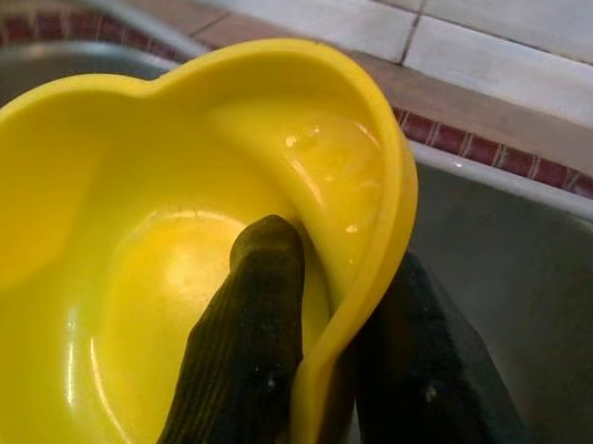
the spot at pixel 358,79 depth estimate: 2.6 inches
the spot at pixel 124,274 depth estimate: 4.9 inches
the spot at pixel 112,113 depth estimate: 3.6 inches
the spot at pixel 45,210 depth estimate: 4.4 inches
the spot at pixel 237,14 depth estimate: 12.5 inches
